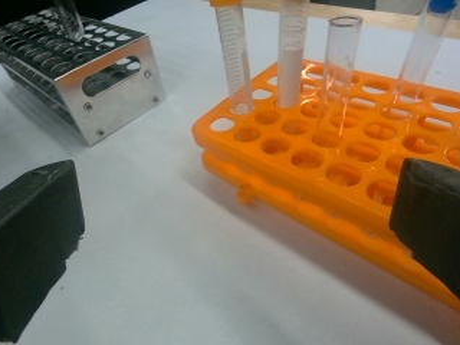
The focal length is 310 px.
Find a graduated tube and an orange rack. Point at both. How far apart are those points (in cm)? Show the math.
Graduated tube: pixel (289, 32), depth: about 18.5 cm
Orange rack: pixel (325, 180), depth: about 16.7 cm
Gap across the image: about 8.9 cm
Depth gap = 18.5 - 16.7 = 1.8 cm
Distance = sqrt(gap across the image^2 + depth gap^2) = sqrt(8.9^2 + 1.8^2) = 9.1 cm
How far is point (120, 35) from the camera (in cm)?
31.2
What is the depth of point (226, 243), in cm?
20.7
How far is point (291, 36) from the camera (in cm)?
18.7
